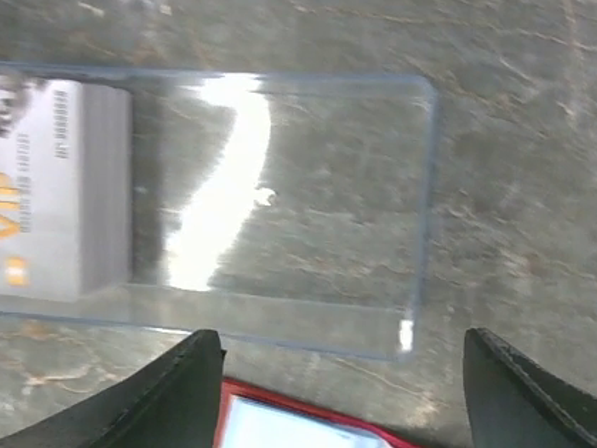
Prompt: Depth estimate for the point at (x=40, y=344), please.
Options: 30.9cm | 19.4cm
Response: 30.9cm

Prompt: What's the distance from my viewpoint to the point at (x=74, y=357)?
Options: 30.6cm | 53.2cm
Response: 30.6cm

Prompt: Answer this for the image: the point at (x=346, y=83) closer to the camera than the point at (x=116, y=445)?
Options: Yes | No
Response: No

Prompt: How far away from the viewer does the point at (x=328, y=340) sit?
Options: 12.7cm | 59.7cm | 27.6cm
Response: 27.6cm

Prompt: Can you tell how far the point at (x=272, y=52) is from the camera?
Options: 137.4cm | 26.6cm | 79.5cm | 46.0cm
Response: 26.6cm

